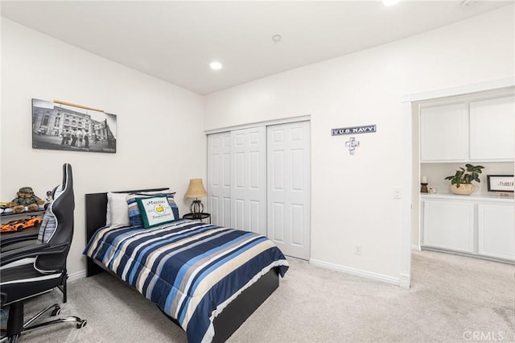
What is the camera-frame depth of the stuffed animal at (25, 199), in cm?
215.1
